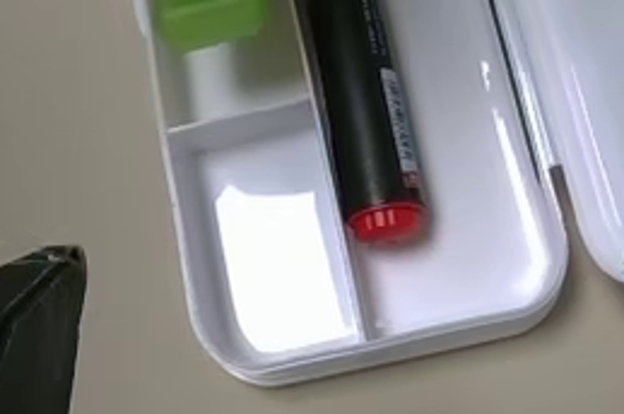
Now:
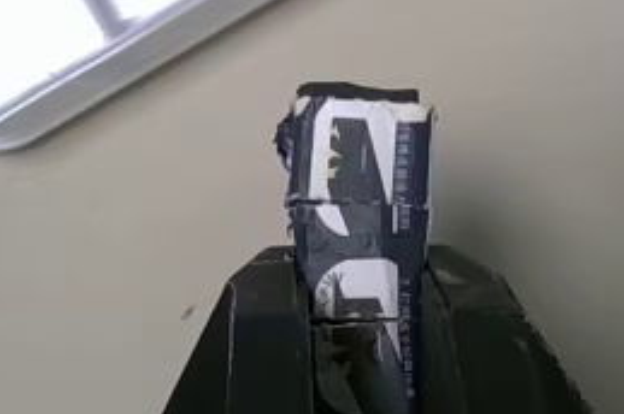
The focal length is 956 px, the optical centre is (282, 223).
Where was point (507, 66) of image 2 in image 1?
out of view
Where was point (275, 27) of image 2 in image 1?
[491, 361]
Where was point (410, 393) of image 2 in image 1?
out of view
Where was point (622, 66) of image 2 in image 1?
out of view
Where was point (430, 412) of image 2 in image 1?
on the gripper
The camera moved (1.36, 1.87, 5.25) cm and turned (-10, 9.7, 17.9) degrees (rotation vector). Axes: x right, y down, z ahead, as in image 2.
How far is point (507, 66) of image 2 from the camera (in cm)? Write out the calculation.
Same point in image 1: out of view, so can't triangulate
Depth ≈ 17.0 cm
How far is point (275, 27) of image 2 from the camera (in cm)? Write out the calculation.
Same point in image 1: (491, 361)
Lens distortion: small
Without the rotation = (491, 361) rotated by (10, -9.7, -17.9) degrees = (333, 150)
Disparity in y = 150 - 27 = 123 px
Pixels from centre = 150 - 223 = -73 px
Depth = (focal length · move down - pixels from centre · move ahead) / disparity = (956 · 1.87 - (-73) · 5.25) / 123 = (1787.72 - (-383.25)) / 123 = 2170.97 / 123 = 17.7 cm
